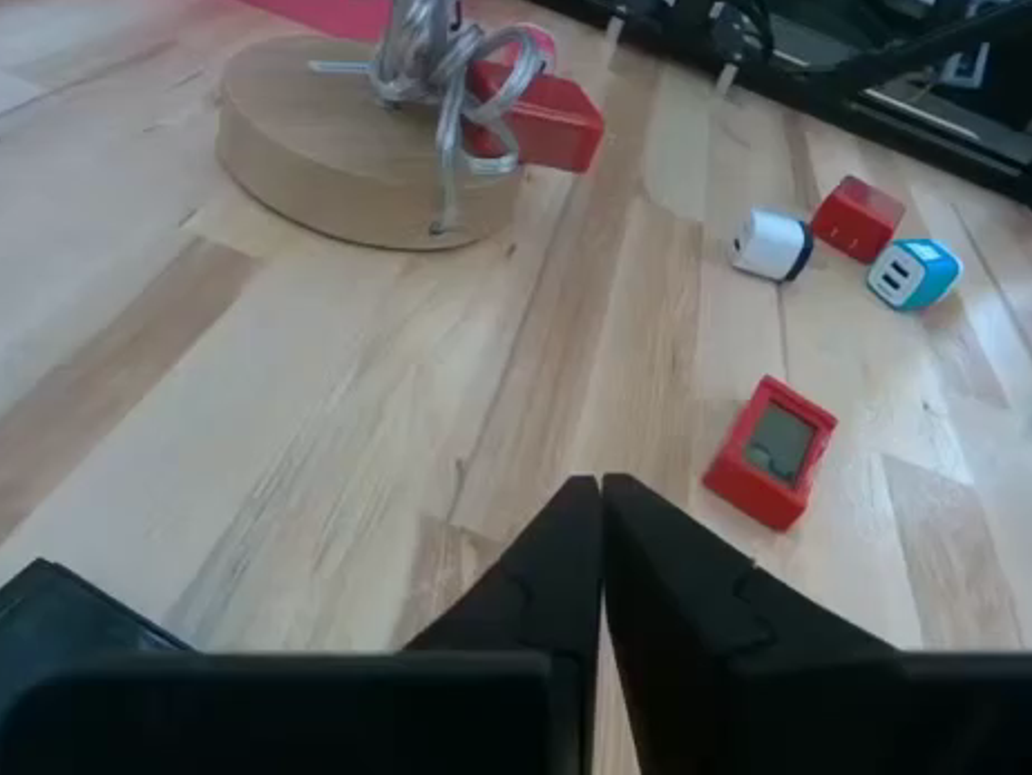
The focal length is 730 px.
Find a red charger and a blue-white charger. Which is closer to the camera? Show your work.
Red charger: pixel (856, 219), depth ≈ 45.1 cm
Blue-white charger: pixel (916, 271), depth ≈ 40.9 cm
Compare the depths: 40.9 < 45.1
Closer to the camera: blue-white charger
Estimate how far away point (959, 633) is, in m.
0.255
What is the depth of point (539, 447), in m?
0.256
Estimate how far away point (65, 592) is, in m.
0.158
